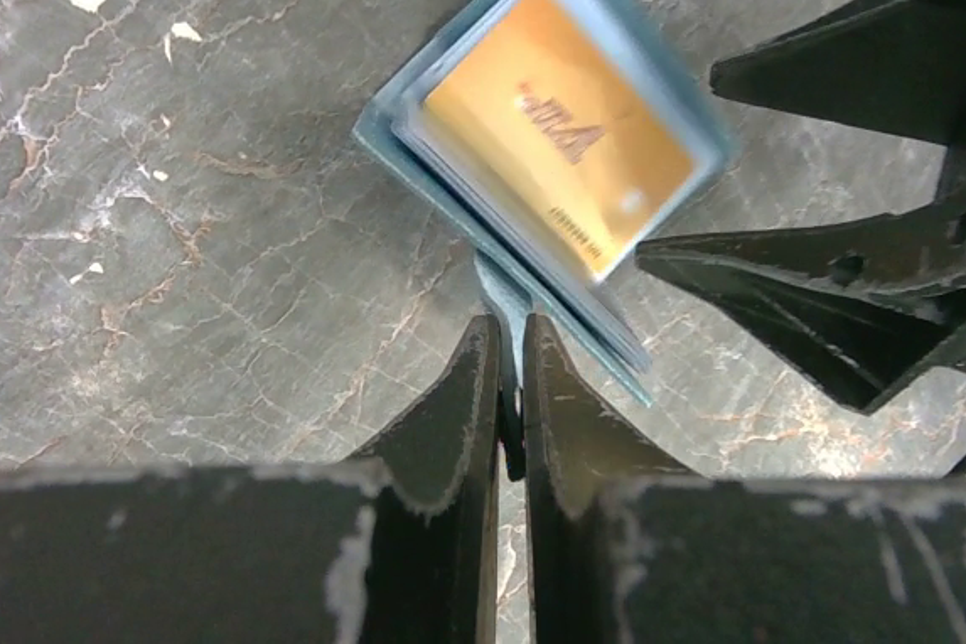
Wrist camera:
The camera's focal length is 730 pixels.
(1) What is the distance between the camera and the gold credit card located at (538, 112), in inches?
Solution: 9.3 inches
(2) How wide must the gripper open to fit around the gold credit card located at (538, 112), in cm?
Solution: 5.5 centimetres
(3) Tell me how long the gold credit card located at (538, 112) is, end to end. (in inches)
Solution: 3.4 inches
